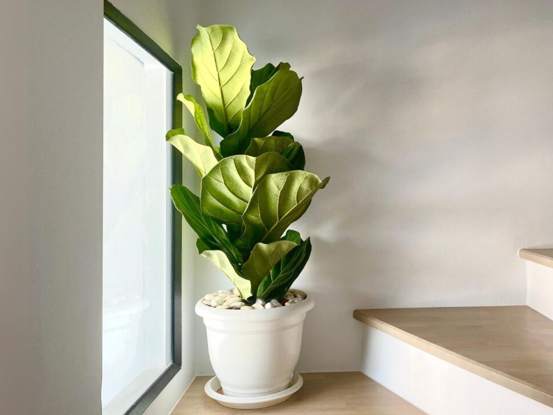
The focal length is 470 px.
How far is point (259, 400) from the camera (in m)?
1.617
